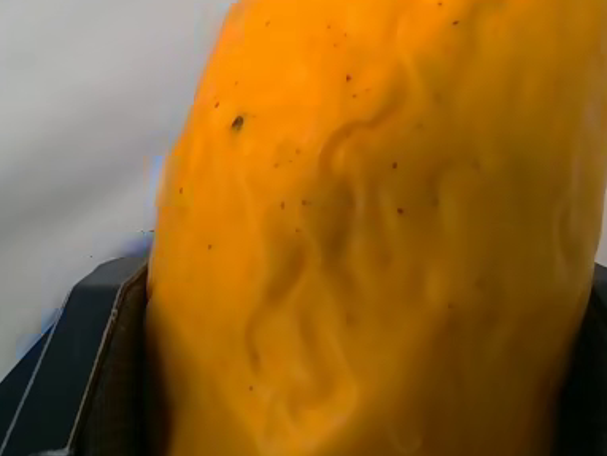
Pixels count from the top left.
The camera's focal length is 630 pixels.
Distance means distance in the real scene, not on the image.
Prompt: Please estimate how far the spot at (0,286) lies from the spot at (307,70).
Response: 26.1 cm

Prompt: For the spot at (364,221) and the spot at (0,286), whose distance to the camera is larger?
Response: The spot at (0,286)

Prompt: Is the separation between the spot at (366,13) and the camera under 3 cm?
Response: No

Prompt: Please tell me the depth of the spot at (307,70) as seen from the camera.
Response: 6.1 cm

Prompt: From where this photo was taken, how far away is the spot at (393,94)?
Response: 5.9 cm

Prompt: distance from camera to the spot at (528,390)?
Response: 6.7 cm

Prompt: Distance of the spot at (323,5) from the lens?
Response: 6.4 cm

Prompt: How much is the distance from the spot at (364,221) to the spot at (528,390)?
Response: 2.6 cm

